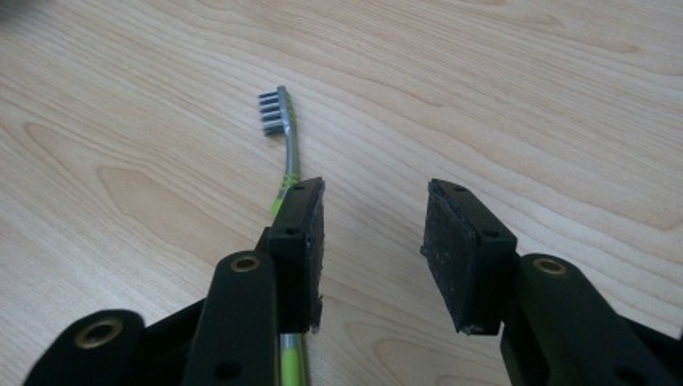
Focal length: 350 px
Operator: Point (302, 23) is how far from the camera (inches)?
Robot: 8.9 inches
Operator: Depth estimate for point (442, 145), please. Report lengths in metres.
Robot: 0.191 metres
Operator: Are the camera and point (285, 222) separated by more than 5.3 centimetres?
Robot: yes
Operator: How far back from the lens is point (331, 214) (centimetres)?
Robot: 17.9 centimetres
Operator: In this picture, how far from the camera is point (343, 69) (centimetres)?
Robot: 21.2 centimetres
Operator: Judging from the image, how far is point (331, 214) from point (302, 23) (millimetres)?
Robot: 132 millimetres
